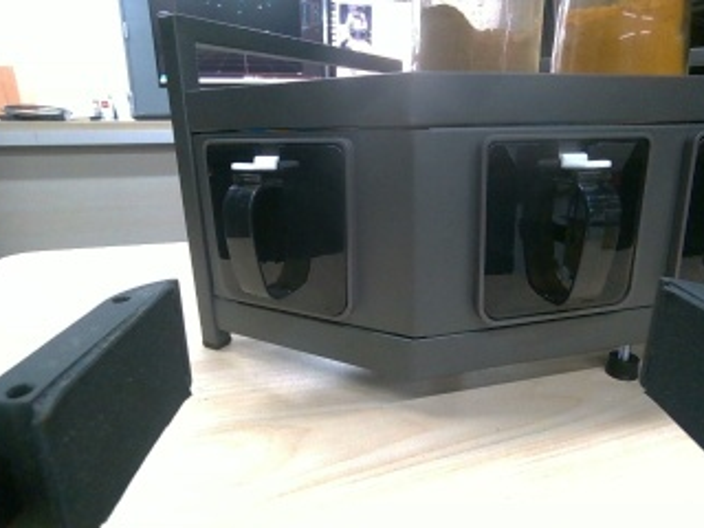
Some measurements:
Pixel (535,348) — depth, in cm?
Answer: 22.1
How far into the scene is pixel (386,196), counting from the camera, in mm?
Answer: 196
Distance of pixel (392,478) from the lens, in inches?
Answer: 6.9
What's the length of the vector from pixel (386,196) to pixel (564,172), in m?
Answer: 0.077
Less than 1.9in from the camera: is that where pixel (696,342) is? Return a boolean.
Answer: False
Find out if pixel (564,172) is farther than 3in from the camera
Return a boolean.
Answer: True
